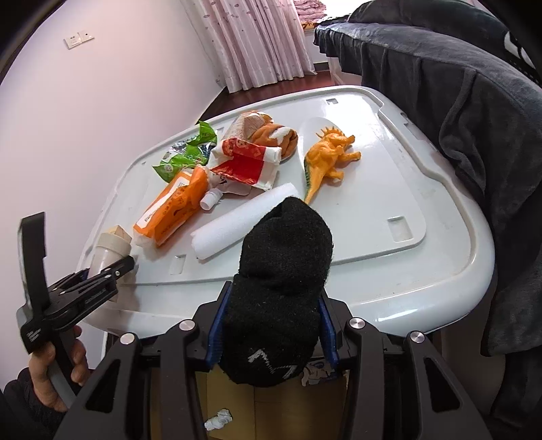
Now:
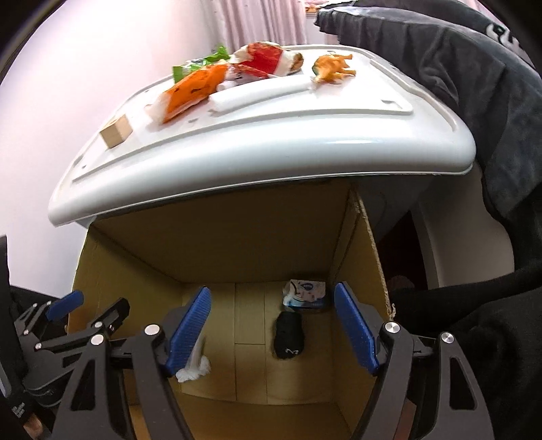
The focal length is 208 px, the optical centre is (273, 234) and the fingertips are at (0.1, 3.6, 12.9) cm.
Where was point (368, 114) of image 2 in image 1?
[366, 260]
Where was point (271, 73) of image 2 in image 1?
[256, 180]
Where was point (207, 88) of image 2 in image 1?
[190, 205]
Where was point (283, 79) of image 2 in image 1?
[267, 194]
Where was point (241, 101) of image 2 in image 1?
[220, 244]
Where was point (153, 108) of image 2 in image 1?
[141, 239]
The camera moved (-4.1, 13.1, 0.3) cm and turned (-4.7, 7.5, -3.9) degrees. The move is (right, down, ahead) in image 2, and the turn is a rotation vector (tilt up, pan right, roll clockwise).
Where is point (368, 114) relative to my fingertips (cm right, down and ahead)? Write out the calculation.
Same point in image 1: (366, 260)
Lens distortion: too large to triangulate
Depth by eye ≈ 16.5 cm
Right of the camera ≈ 9.3 cm
Down from the camera ≈ -11.9 cm
Offset = (right, down, depth) - fingertips = (9.3, -11.9, 16.5) - (0.1, 3.6, 12.9) = (9.2, -15.5, 3.6) cm
If I closed now, would that point be between the fingertips? no
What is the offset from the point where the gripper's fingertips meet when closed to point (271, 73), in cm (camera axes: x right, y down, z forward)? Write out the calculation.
Same point in image 1: (256, 180)
Lens distortion: too large to triangulate
Depth by eye ≈ 21.8 cm
Right of the camera ≈ -0.3 cm
Down from the camera ≈ -21.6 cm
Offset = (right, down, depth) - fingertips = (-0.3, -21.6, 21.8) - (0.1, 3.6, 12.9) = (-0.4, -25.2, 8.9) cm
If I closed now, would that point be between the fingertips? no
